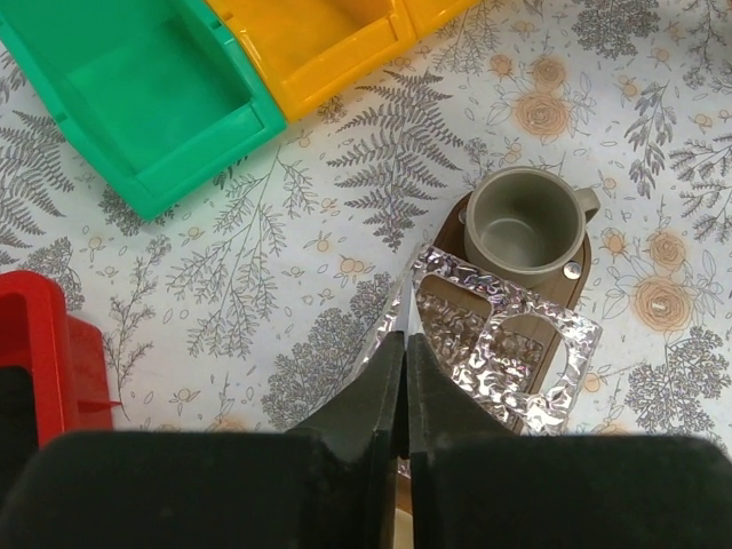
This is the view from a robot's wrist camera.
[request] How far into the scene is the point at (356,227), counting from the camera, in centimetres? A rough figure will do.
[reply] 36 centimetres
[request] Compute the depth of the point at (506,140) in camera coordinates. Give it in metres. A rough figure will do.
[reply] 0.37 metres
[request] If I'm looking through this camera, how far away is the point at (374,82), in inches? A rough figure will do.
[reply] 16 inches
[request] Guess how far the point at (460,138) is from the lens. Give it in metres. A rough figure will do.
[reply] 0.38 metres
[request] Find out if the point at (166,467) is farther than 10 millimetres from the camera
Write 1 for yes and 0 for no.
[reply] 1
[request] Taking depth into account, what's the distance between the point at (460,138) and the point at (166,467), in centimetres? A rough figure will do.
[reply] 38 centimetres
